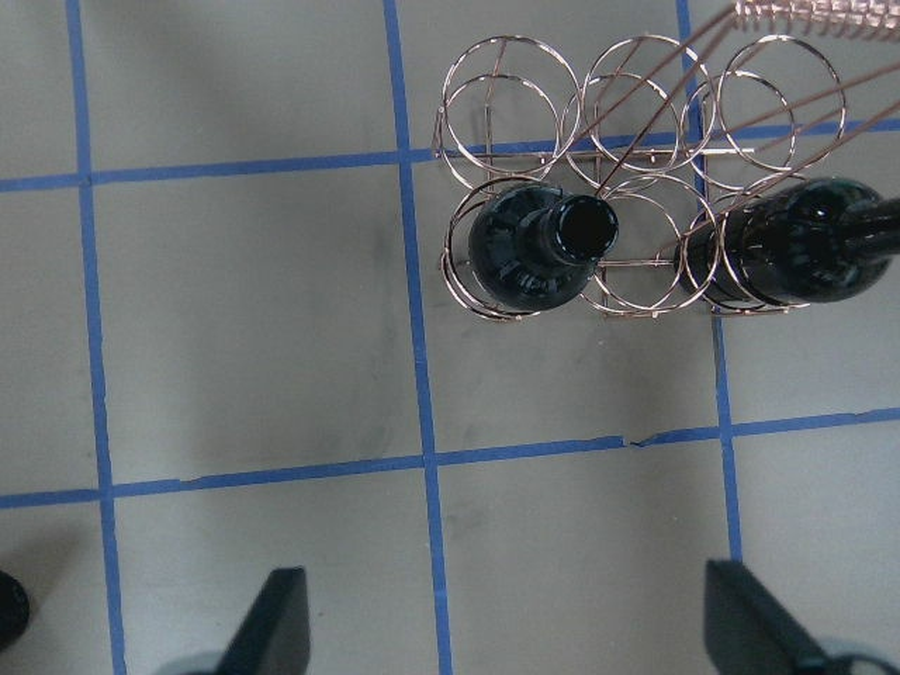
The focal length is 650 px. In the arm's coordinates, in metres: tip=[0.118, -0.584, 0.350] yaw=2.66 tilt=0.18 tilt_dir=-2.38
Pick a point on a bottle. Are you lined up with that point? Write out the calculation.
Bottle: at (539, 238)
Going straight down, the gripper lands at: (446, 447)
Offset right in the picture ≈ 0.034 m
Offset up in the picture ≈ 0.112 m
Picture right, in the arm's axes = (cos(yaw), sin(yaw)) = (cos(2.66), sin(2.66)) = (-0.886, 0.463)
Picture up, in the arm's axes = (-sin(yaw), cos(yaw)) = (-0.463, -0.886)
Move = offset right * picture right + offset up * picture up = 0.034 * (-0.886, 0.463) + 0.112 * (-0.463, -0.886) = (-0.082, -0.083) m
Target = tip + move = (0.118, -0.584) + (-0.082, -0.083) = (0.036, -0.667) m
Distance to move = sqrt((-0.082)^2 + (-0.083)^2) = 0.117 m
Lined up (within 0.02 m)? 0.117 >= 0.02, so no
